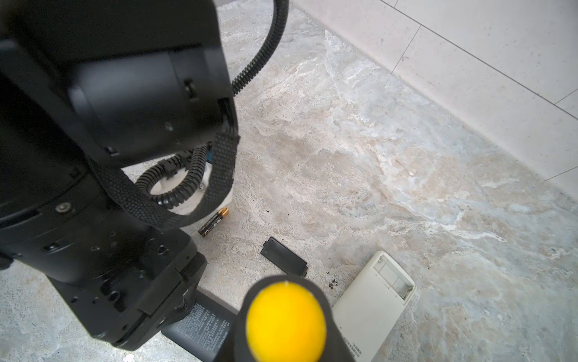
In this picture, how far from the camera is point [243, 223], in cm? About 25.3 centimeters from the camera.
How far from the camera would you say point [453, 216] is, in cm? Roughly 30.8 centimeters from the viewpoint.
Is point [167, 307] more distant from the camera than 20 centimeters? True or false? False.
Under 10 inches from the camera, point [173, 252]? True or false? True.
